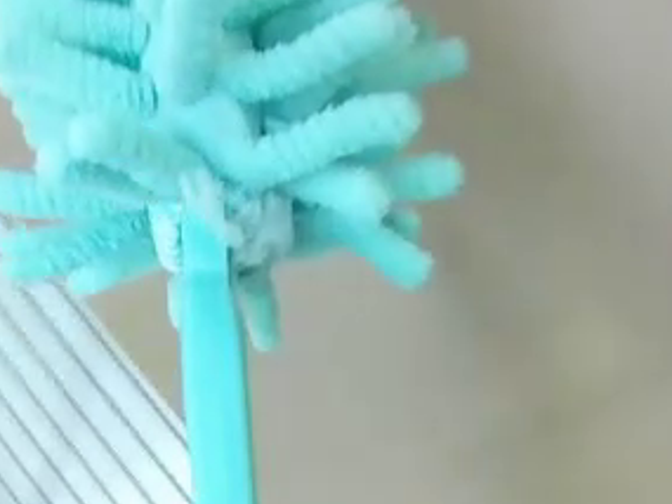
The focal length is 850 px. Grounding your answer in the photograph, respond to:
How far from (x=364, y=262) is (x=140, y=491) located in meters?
0.34

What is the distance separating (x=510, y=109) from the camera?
361mm

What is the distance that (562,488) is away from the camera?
370mm

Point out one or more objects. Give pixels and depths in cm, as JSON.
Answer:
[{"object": "duster", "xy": [189, 27], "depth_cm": 10.8}]

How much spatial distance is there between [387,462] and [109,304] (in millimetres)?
170

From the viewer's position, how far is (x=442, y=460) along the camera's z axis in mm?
389

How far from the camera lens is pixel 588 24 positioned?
34.5 cm

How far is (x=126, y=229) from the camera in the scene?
127 millimetres

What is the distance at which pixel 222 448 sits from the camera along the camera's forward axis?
0.381ft

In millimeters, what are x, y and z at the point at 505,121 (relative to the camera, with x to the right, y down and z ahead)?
(74, -57, 363)

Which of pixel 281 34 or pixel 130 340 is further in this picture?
pixel 130 340

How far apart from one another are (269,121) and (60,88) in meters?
0.03

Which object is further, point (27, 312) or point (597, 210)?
point (27, 312)

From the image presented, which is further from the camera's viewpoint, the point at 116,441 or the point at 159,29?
the point at 116,441

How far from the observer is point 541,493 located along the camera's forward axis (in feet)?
1.23

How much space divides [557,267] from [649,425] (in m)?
0.08

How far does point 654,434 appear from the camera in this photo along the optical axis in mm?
353

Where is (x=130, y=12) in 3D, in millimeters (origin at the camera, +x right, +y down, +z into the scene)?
(-29, -35, 118)
